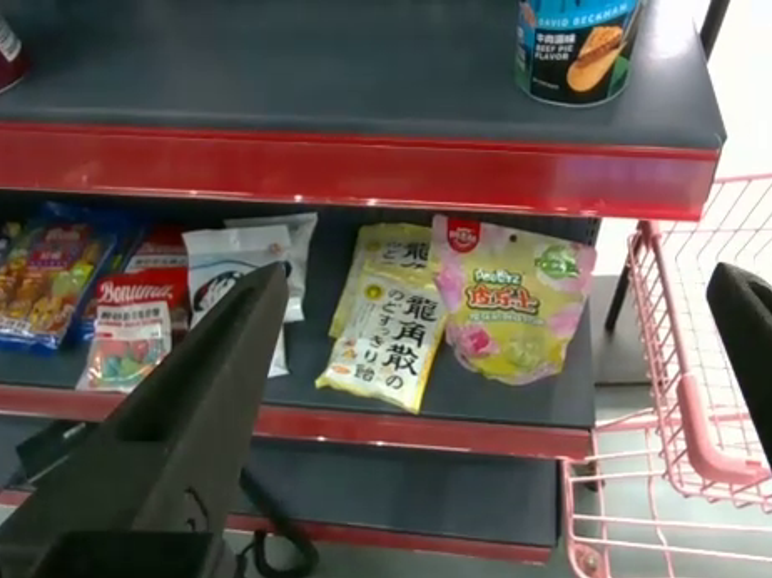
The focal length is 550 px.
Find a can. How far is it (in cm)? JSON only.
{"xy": [575, 32], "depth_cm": 26.9}
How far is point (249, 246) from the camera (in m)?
0.737
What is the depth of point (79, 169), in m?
0.329
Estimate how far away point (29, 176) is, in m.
0.336
